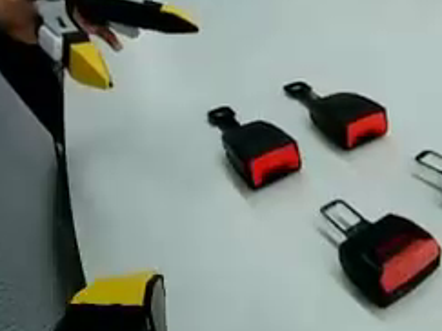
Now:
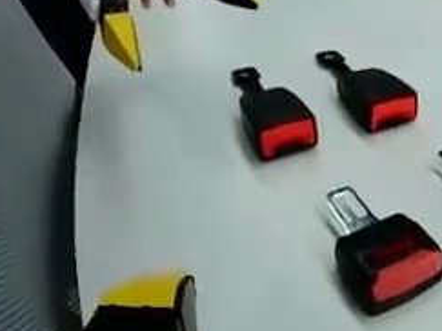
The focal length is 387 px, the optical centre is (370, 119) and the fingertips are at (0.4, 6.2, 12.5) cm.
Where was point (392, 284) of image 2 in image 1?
[397, 275]
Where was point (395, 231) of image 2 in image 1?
[391, 230]
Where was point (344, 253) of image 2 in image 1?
[348, 256]
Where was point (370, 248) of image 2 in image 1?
[371, 247]
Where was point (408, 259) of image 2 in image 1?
[407, 250]
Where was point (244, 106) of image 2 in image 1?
[227, 142]
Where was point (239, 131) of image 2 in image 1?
[226, 166]
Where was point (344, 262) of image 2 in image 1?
[349, 264]
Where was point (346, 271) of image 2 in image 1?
[352, 271]
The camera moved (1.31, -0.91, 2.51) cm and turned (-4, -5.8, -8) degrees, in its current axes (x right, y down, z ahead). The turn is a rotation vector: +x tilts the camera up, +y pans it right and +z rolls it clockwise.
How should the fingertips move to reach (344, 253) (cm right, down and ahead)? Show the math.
Same point in image 1: (348, 256)
Lens distortion: small
Corrected for the turn = (348, 256) rotated by (4, 5.8, 8) degrees = (371, 224)
Disparity in y = 224 - 253 = -29 px
Pixels from centre = 224 - 119 = 105 px
Depth = (focal length × move down - pixels from centre × move ahead) / disparity = (387 × (-0.91) - 105 × 2.51) / (-29) = (-352.17 - 263.55) / (-29) = -615.72 / (-29) = 21.2 cm
Right of the camera ≈ -1.5 cm
Down from the camera ≈ 7.7 cm
Offset = (right, down, depth) - fingertips = (-1.5, 7.7, 21.2) - (0.4, 6.2, 12.5) = (-1.9, 1.5, 8.7) cm
Between the fingers? no
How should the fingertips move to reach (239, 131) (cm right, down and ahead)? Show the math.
Same point in image 1: (226, 166)
Lens distortion: too large to triangulate
Depth ≈ 33.5 cm
Right of the camera ≈ -11.9 cm
Down from the camera ≈ 1.1 cm
Offset = (right, down, depth) - fingertips = (-11.9, 1.1, 33.5) - (0.4, 6.2, 12.5) = (-12.3, -5.1, 21.0) cm
Between the fingers? no
